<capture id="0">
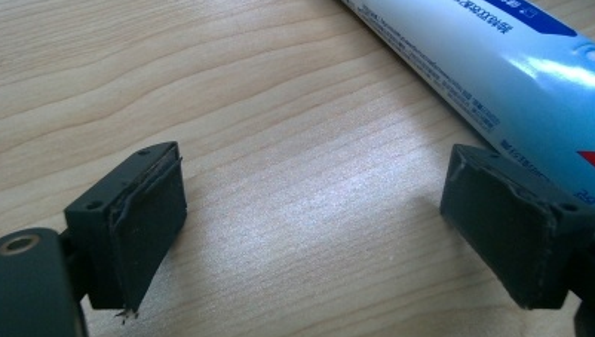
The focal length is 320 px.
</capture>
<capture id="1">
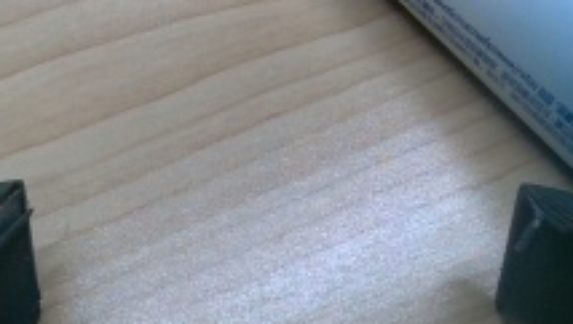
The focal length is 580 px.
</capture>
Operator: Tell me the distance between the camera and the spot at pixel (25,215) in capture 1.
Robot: 84 mm
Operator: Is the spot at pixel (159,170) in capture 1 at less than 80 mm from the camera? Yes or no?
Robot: no
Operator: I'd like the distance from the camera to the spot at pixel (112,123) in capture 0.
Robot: 115 mm
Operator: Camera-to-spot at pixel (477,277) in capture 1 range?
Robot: 109 mm
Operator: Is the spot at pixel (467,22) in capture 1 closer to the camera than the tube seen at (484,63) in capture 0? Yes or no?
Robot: no
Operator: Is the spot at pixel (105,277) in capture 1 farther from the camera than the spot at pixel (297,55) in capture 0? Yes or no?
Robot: no
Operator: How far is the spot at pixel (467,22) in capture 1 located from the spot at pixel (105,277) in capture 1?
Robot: 84 mm
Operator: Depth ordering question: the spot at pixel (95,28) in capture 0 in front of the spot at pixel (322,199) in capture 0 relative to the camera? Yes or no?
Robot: no
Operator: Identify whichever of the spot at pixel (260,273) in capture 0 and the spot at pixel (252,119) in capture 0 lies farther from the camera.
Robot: the spot at pixel (252,119) in capture 0
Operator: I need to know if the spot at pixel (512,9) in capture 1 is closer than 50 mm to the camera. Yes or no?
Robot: no
